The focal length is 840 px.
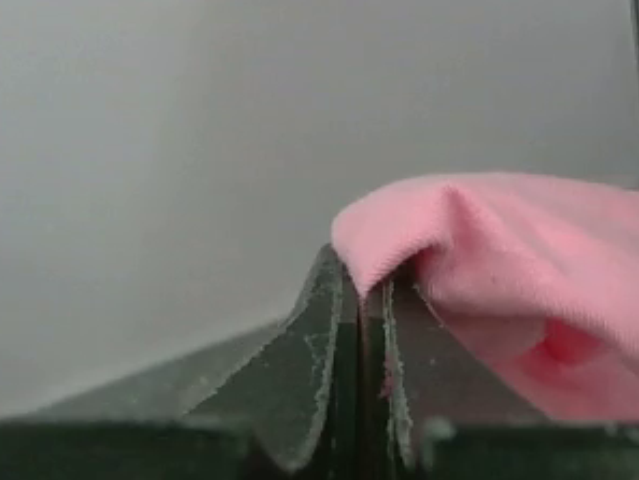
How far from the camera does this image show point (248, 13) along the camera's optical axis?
69.2 cm

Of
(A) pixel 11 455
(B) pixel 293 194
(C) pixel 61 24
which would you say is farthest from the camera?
(B) pixel 293 194

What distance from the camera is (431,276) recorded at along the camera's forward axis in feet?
0.455

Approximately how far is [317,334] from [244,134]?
674mm

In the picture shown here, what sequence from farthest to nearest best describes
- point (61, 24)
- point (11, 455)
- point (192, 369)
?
point (192, 369), point (61, 24), point (11, 455)

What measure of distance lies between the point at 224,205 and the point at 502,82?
11.32 inches

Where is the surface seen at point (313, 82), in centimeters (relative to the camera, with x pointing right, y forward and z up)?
(-0.5, 74.2, 14.0)

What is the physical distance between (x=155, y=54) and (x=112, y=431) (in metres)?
0.698

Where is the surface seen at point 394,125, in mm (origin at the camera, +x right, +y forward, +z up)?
(71, 786, 108)

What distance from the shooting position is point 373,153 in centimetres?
80.1

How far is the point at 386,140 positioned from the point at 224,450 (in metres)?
0.768

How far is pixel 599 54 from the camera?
77.0cm

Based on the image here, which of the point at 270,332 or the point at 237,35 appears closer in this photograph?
the point at 237,35

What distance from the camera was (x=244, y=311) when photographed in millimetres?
899

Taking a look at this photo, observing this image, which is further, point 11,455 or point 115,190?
point 115,190

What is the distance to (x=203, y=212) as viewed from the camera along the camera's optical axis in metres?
0.812

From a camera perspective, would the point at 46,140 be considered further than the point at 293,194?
No

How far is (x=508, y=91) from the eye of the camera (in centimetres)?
78.1

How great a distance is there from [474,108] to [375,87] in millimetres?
103

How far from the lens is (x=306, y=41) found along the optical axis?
71.6 centimetres

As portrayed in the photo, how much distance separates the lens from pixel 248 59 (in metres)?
0.719

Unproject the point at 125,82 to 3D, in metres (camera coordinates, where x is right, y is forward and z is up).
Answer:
(-0.164, 0.715, 0.134)
